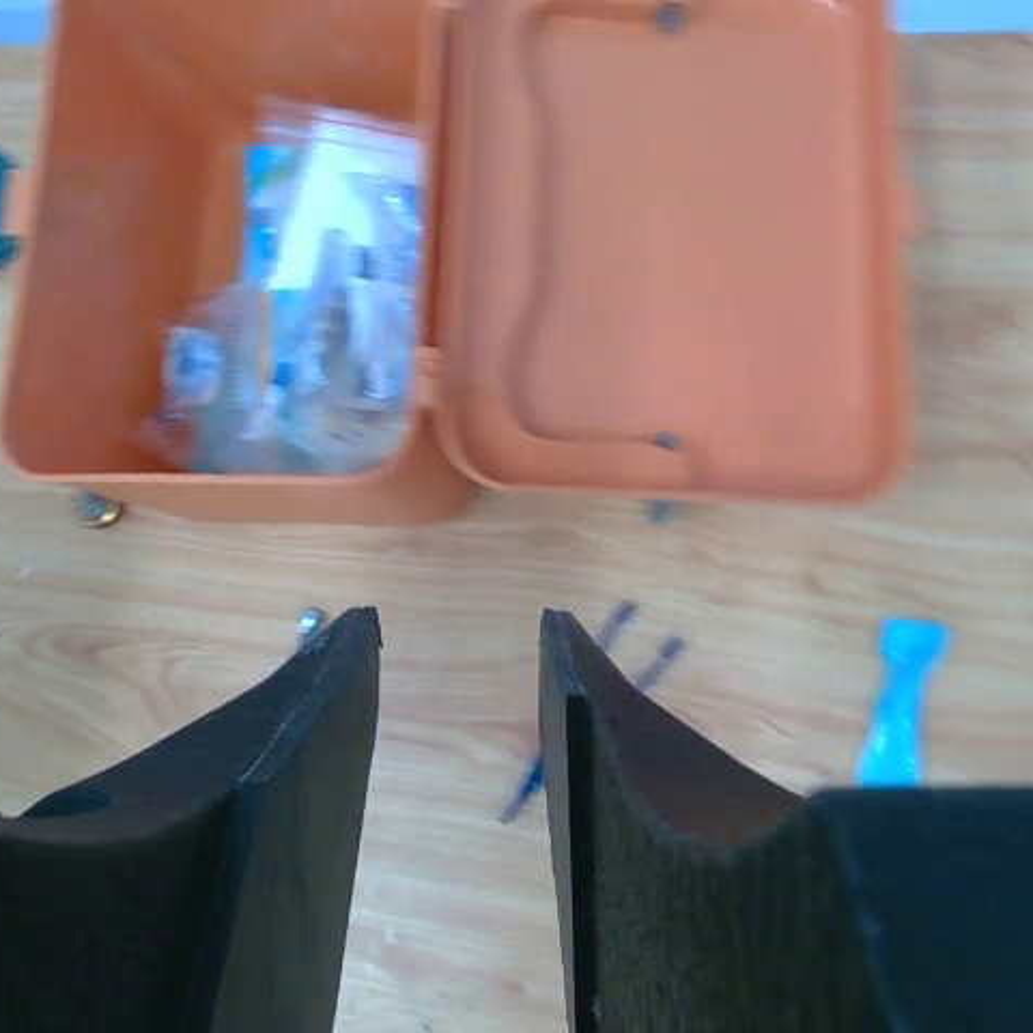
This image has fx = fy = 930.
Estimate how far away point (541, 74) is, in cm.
35.0
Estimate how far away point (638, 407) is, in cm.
33.3
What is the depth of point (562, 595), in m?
0.410
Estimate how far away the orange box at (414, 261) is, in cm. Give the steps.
Real size ≈ 32.0 cm
Opposite edges: (22, 261), (902, 261)
Size in pixels = 902 - 22 = 880 px
Distance from the camera = focal length · real size / size in pixels = 930 · 32.0 / 880 = 33.8 cm
